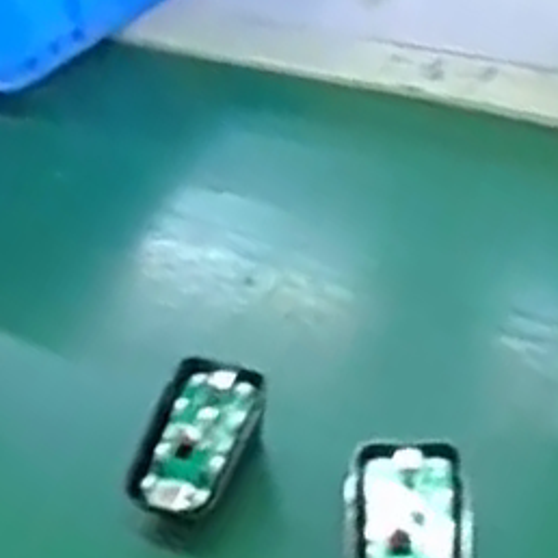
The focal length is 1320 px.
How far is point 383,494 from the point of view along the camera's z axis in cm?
52.7

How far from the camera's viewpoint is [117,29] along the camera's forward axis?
3.028ft

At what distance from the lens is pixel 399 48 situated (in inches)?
34.16

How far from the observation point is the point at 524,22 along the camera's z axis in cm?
85.4

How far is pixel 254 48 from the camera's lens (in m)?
0.898

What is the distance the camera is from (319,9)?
94.0 cm

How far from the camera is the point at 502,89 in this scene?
80.5 cm

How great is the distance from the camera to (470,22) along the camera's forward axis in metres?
0.880

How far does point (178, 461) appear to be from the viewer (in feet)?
1.861
